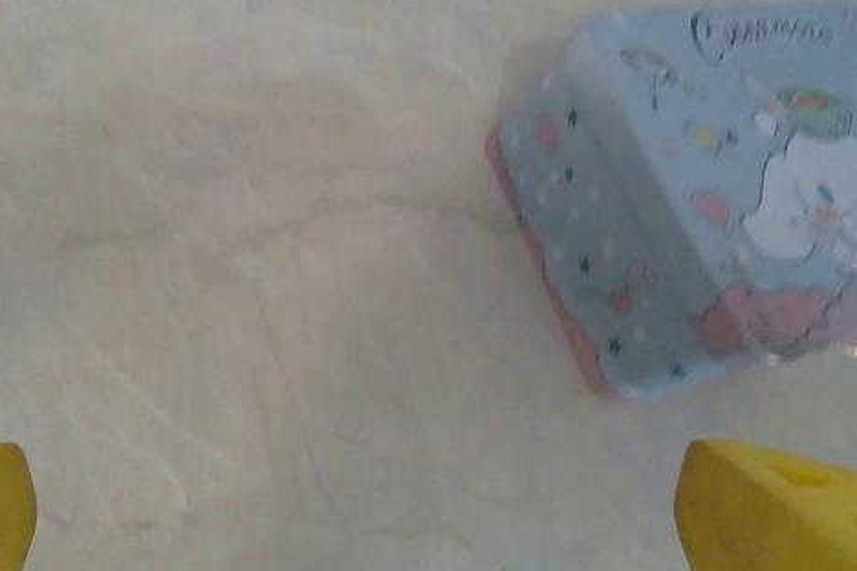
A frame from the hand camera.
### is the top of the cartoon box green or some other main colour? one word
Blue

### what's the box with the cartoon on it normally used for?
It's normally used for storing small items.

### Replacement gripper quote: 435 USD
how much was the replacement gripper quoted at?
435 USD

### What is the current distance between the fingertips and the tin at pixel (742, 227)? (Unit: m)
0.183m

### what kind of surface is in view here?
It's a pale beige, marble-look surface with faint veins.

